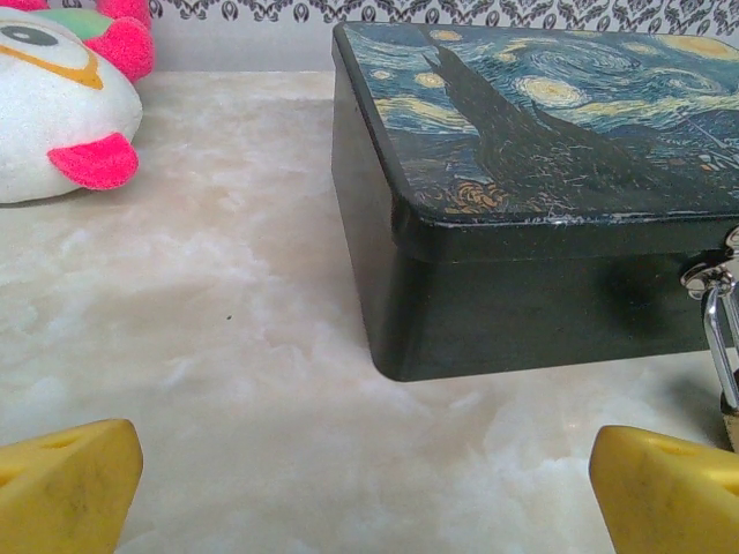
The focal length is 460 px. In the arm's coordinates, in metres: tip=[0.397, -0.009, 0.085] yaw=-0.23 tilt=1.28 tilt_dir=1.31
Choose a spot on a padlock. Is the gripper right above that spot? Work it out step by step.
Padlock: at (725, 358)
Going straight down, the gripper lands: below the picture
Gap right in the picture ~ 0.137 m
Gap up in the picture ~ 0.059 m
Picture right, in the arm's axes = (cos(yaw), sin(yaw)) = (cos(-0.23), sin(-0.23)) = (0.974, -0.228)
Picture up, in the arm's axes = (-sin(yaw), cos(yaw)) = (0.228, 0.974)
Move = gap right * picture right + gap up * picture up = 0.137 * (0.974, -0.228) + 0.059 * (0.228, 0.974) = (0.147, 0.026) m
New position = tip + move = (0.397, -0.009) + (0.147, 0.026) = (0.544, 0.017) m
Distance to move = sqrt(0.147**2 + 0.026**2) = 0.149 m
Lined up (within 0.02 m)? 0.149 >= 0.02, so no
